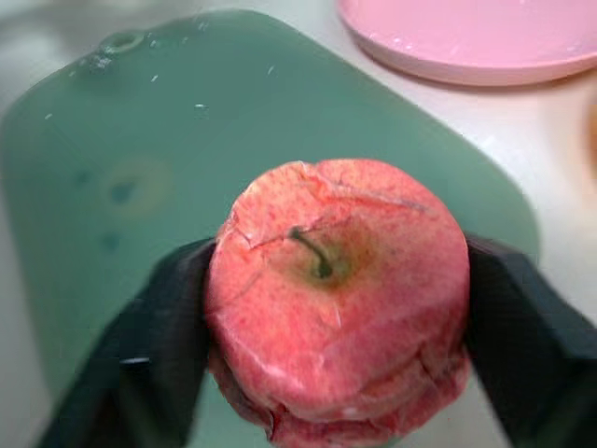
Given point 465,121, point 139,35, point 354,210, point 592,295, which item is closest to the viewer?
point 354,210

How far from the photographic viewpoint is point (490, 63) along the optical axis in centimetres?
21.8

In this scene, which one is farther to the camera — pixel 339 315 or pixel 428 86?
pixel 428 86

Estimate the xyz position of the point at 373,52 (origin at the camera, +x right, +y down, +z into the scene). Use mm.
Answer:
(52, -111, 239)

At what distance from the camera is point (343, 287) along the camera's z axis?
0.07 meters

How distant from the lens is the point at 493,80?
20.8 cm

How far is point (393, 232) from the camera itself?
0.08m

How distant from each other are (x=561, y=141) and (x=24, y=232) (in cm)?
28.3

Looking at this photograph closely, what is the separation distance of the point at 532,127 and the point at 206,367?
0.20m

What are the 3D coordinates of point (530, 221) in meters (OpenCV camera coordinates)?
(0.103, -0.001, 0.159)

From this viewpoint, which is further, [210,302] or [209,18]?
[209,18]

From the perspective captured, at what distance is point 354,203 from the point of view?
0.274ft

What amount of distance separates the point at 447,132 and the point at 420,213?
0.448 feet

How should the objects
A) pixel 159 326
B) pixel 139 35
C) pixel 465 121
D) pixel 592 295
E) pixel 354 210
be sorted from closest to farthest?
pixel 159 326 → pixel 354 210 → pixel 592 295 → pixel 465 121 → pixel 139 35

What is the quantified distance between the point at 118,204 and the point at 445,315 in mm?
178

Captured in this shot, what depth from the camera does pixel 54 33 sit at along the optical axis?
324 mm

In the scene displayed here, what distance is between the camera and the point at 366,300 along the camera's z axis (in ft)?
0.23

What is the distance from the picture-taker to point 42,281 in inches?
6.85

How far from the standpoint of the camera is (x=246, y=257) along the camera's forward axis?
0.259ft

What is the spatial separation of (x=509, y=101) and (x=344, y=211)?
0.18m

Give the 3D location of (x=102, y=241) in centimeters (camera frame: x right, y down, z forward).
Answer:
(-9.6, 0.9, 18.3)

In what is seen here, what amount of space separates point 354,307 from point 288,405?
21 mm

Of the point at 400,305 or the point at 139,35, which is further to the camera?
the point at 139,35
